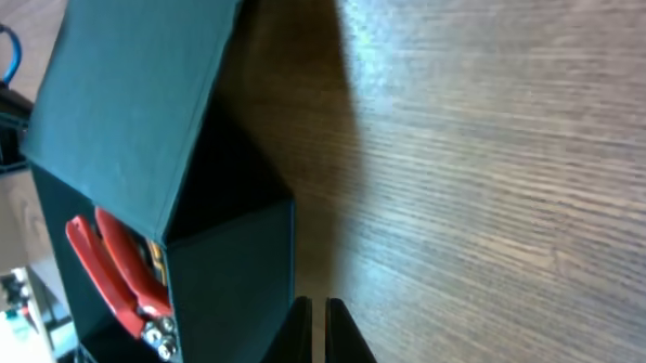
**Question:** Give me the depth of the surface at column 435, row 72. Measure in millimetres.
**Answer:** The distance between the lens and the surface at column 435, row 72 is 138 millimetres.

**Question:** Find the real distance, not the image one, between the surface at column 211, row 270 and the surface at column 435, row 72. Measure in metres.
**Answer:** As the crow flies, the surface at column 211, row 270 to the surface at column 435, row 72 is 0.132 metres.

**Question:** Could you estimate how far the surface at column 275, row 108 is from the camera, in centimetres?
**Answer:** The camera is separated from the surface at column 275, row 108 by 19.5 centimetres.

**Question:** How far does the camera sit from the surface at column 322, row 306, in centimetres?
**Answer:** The distance from the camera to the surface at column 322, row 306 is 21.3 centimetres.

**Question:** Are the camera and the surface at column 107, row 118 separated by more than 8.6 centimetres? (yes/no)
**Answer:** yes

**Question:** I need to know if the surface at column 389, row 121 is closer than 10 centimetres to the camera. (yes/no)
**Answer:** no

